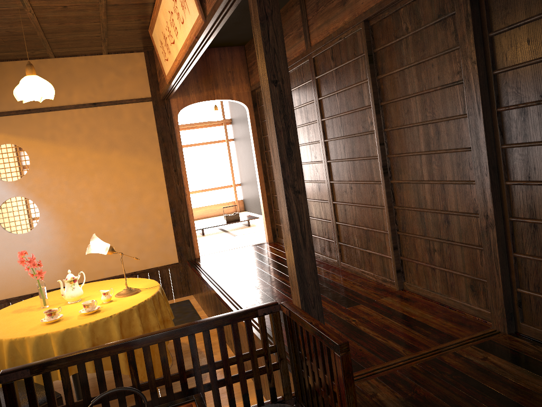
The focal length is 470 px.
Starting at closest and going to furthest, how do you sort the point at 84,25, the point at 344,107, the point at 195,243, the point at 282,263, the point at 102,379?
1. the point at 102,379
2. the point at 344,107
3. the point at 84,25
4. the point at 282,263
5. the point at 195,243

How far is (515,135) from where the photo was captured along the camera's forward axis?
2373mm

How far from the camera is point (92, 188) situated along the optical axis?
5.49m

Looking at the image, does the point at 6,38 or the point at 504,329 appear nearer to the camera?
the point at 504,329

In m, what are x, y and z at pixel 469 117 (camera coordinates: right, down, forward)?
(1.08, -0.39, 2.55)

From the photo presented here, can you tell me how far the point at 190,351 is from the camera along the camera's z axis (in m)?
1.96

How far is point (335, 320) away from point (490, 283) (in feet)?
3.29

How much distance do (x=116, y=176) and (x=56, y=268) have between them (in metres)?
1.25

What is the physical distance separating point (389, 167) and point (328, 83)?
1.05m

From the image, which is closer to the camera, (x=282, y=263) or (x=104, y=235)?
(x=282, y=263)

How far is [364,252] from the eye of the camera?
156 inches

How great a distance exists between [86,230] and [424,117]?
4.10 meters

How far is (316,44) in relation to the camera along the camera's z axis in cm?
411

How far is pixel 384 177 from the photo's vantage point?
3466 mm

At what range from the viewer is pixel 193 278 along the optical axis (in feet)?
18.2

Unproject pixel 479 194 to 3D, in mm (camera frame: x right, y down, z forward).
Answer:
(1142, 24, 2572)

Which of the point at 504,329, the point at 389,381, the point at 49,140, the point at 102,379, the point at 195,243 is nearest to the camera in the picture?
the point at 102,379

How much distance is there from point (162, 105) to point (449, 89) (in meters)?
3.82

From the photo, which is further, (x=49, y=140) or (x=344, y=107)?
(x=49, y=140)

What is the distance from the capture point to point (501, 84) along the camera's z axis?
240 cm

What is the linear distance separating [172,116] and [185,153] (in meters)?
8.58

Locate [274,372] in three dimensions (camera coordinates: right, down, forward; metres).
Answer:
(0.02, 1.08, 2.78)

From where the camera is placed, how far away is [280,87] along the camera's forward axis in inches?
82.5
